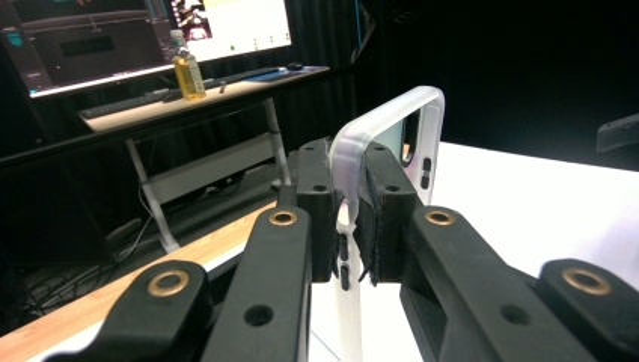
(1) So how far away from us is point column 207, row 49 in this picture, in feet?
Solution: 5.2
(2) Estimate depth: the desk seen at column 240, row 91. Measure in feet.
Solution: 4.1
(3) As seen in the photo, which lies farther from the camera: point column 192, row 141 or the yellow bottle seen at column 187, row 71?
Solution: point column 192, row 141
